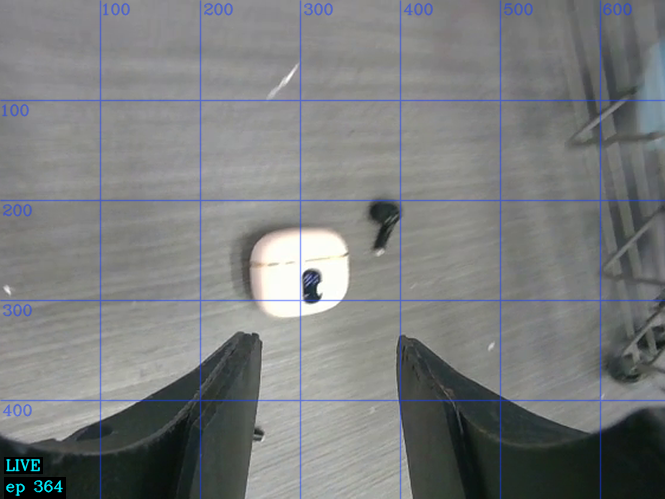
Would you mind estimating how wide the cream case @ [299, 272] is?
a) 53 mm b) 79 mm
a
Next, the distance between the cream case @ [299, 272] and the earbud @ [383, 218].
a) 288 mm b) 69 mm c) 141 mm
b
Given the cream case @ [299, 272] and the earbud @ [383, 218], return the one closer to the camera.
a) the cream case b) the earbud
a
